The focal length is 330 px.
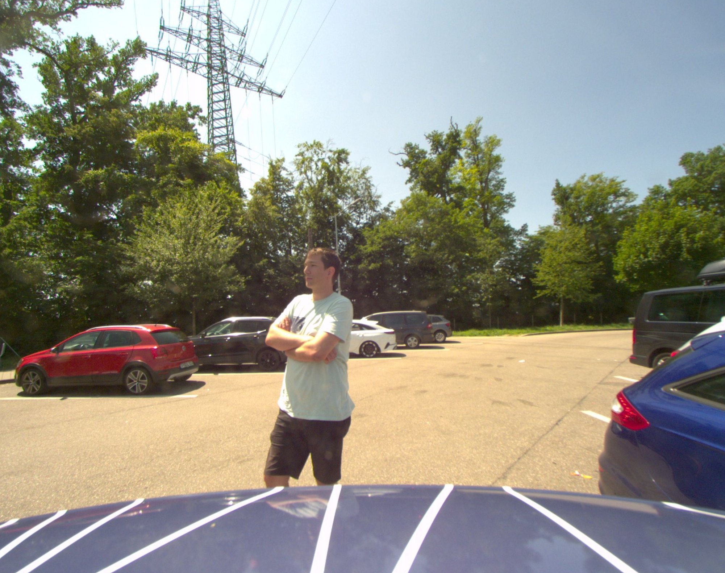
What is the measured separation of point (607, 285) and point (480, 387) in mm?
42708

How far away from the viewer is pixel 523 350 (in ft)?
47.2

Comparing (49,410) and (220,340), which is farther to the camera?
(220,340)

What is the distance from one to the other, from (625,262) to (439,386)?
93.4 feet

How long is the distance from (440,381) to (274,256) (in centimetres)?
2032

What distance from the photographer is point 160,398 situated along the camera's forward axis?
21.8 ft

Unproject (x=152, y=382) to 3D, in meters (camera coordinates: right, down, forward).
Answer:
(-4.26, 1.94, 6.21)

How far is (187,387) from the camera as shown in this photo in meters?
7.71

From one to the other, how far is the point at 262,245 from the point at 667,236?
29.5m

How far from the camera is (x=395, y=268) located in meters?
32.7

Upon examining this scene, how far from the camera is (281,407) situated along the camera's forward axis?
175 cm

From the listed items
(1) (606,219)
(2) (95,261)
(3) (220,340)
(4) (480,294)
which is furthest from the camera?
(1) (606,219)

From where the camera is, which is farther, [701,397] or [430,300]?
[430,300]

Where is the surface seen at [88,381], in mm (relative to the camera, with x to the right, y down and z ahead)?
(-5714, 1970, 6294)

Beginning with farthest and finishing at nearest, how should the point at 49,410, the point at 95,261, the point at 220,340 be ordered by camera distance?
1. the point at 95,261
2. the point at 220,340
3. the point at 49,410

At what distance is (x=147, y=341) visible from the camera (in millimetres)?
6640

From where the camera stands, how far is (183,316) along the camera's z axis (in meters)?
20.6

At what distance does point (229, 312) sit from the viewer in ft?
69.1

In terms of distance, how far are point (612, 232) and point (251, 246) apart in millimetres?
44406

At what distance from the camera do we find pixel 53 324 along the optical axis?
1745 cm

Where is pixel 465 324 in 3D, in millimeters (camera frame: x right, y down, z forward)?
(10410, 4028, 34618)

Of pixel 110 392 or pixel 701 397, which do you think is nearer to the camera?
pixel 701 397

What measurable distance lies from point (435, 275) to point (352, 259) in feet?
24.9
